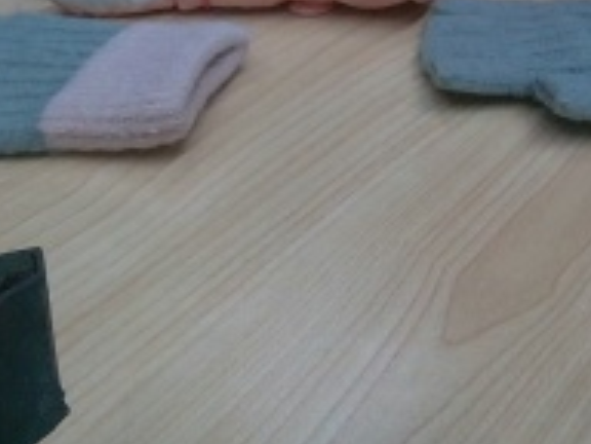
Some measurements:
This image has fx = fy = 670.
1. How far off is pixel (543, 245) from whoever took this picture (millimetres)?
It's roughly 186mm from the lens.
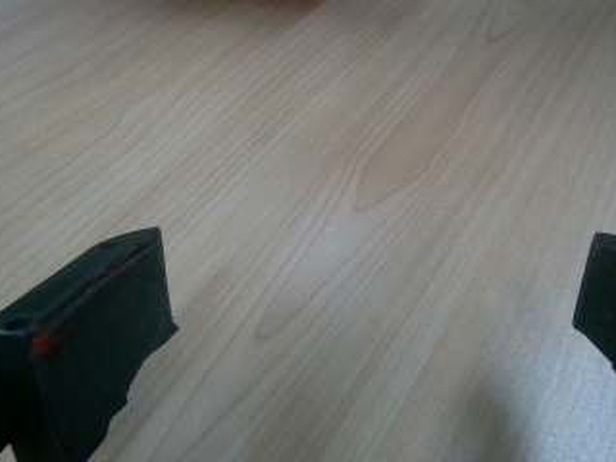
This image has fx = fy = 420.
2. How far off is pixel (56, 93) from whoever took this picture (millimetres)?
It's roughly 232mm from the lens.
